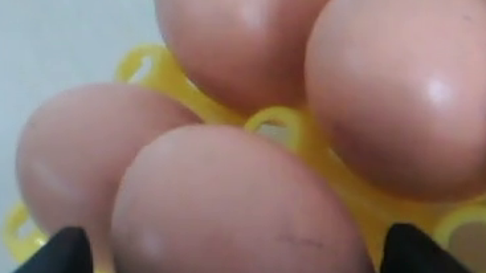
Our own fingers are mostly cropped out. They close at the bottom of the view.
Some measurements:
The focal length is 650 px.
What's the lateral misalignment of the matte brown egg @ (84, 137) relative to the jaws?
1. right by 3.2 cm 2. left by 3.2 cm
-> 2.
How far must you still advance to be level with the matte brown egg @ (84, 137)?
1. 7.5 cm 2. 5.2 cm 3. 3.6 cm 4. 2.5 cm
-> 4.
